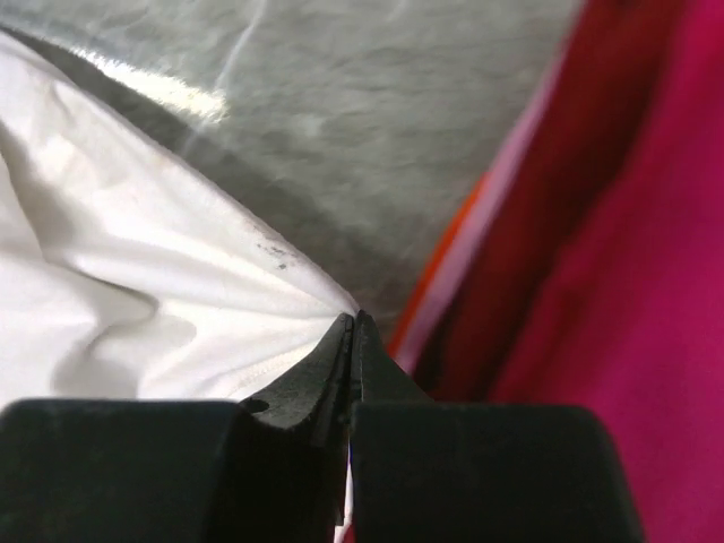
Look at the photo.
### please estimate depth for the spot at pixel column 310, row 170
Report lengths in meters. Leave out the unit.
0.174

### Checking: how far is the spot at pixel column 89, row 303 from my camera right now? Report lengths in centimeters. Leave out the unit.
16.7

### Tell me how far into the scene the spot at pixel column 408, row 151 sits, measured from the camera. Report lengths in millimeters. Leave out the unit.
174

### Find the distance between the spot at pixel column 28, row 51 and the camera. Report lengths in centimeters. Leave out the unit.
14.8

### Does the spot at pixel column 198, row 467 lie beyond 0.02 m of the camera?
yes

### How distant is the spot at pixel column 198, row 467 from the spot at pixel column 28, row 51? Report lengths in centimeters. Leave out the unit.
17.9

